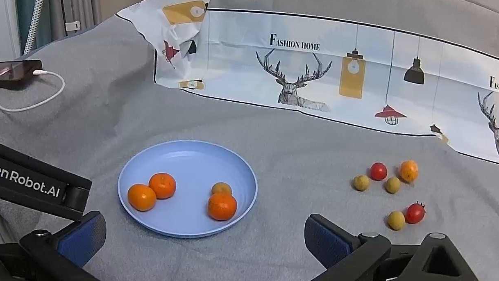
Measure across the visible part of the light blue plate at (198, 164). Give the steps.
Real span ≈ 19.6 cm
Edge pixels: (117, 188), (257, 188)
Span in pixels = 257 - 117 = 140 px
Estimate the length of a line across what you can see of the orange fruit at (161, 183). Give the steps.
Real span ≈ 3.8 cm
Edge pixels: (155, 174), (171, 196)
Span in pixels = √((171 - 155)² + (196 - 174)²) = 27 px
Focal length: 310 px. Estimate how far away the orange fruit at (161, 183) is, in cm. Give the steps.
Depth = focal length · real span / span in pixels = 310 · 3.8 / 27 = 43.6 cm
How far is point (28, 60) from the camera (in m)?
0.428
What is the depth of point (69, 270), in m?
0.068
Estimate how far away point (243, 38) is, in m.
0.750
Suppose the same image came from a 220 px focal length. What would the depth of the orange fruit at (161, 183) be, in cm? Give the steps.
Depth = focal length · real span / span in pixels = 220 · 3.8 / 27 = 31.0 cm
